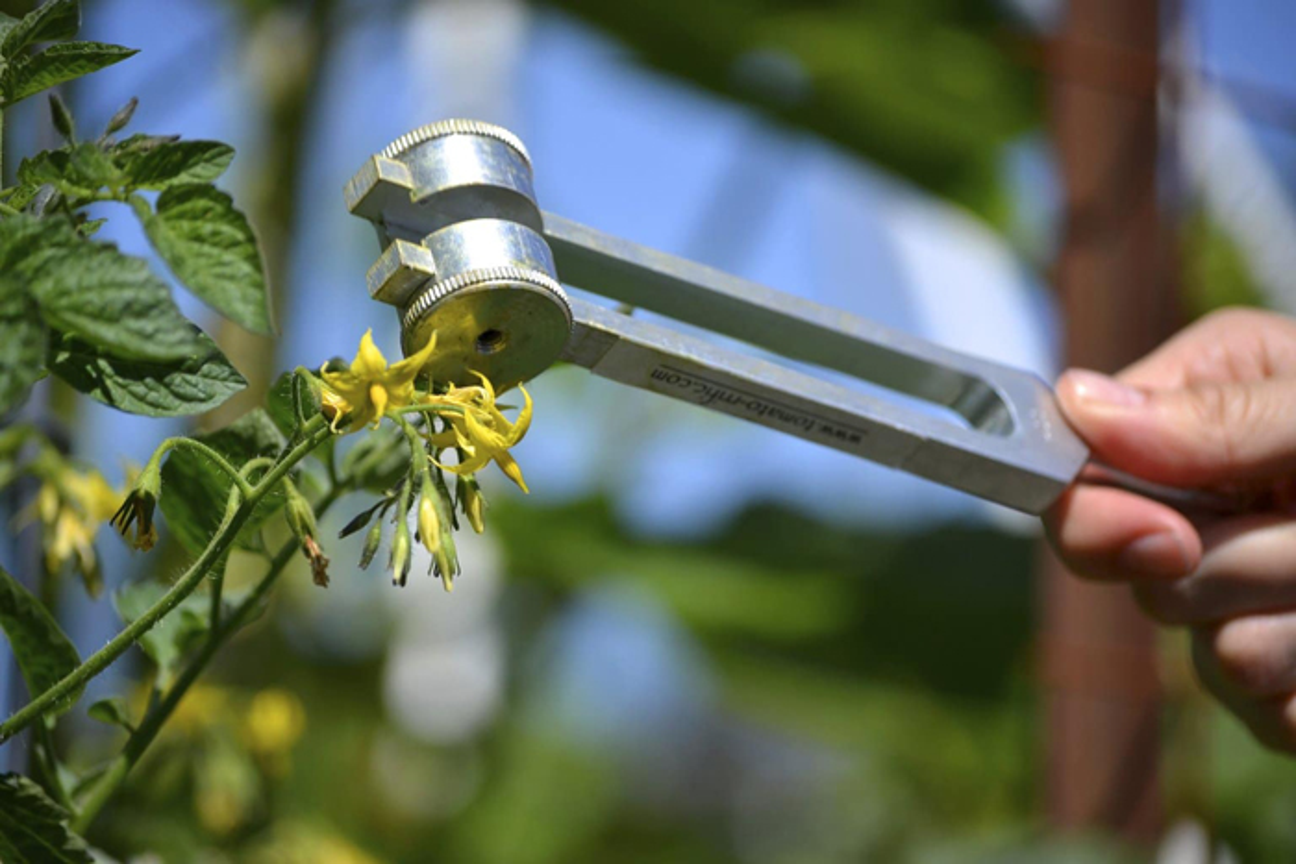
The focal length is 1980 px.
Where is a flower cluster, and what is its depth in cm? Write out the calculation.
Pixel: (428, 450)
Edge pixels: (371, 332), (452, 589)
Span in the image = √((452 − 371)² + (589 − 332)²) = 269 px
Real span ≈ 4.6 cm
Depth = focal length × real span ÷ span in the image = 1980 × 4.6 ÷ 269 = 33.9 cm
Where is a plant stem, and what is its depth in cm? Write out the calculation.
Pixel: (184, 683)
Edge pixels: (73, 827), (336, 487)
Span in the image = √((336 − 73)² + (827 − 487)²) = 430 px
Real span ≈ 8.1 cm
Depth = focal length × real span ÷ span in the image = 1980 × 8.1 ÷ 430 = 37.3 cm
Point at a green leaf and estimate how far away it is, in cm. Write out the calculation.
Pixel: (149, 380)
Edge pixels: (0, 356), (247, 385)
Span in the image = √((247 − 0)² + (385 − 356)²) = 249 px
Real span ≈ 4.1 cm
Depth = focal length × real span ÷ span in the image = 1980 × 4.1 ÷ 249 = 32.6 cm
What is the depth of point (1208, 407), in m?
0.498
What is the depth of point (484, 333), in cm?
36.3
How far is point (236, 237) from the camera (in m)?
0.347
